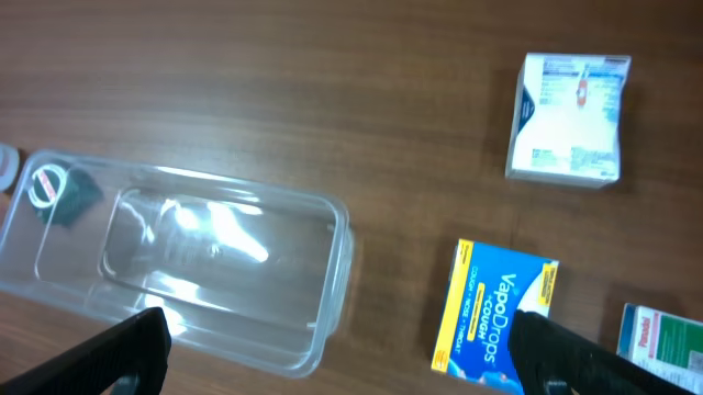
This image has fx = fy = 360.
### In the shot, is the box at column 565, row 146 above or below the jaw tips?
above

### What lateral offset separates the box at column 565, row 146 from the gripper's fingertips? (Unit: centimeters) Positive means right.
17.8

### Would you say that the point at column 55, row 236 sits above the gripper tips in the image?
yes

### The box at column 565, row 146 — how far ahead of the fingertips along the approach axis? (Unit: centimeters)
21.3

